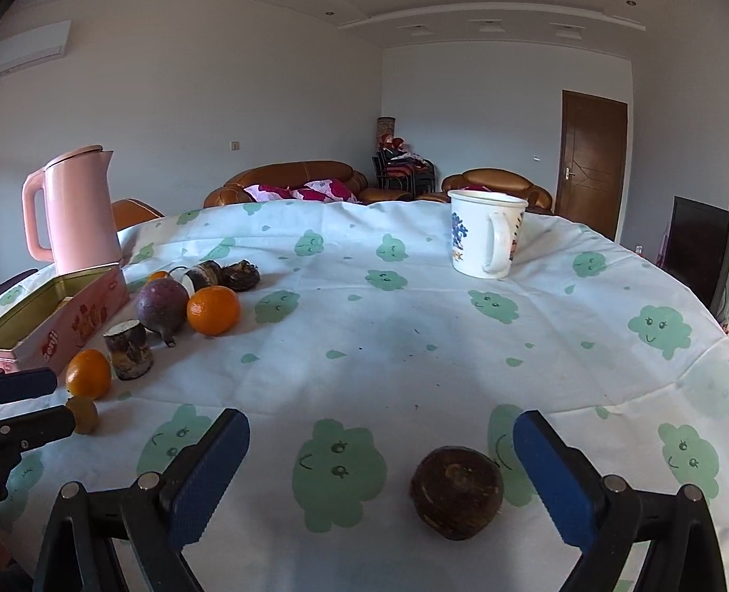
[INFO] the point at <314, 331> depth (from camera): 0.26 m.
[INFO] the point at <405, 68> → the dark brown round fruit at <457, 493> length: 5.17 m.
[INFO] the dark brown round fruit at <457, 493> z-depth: 0.10 m.
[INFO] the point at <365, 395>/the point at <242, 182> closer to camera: The point at <365, 395>.
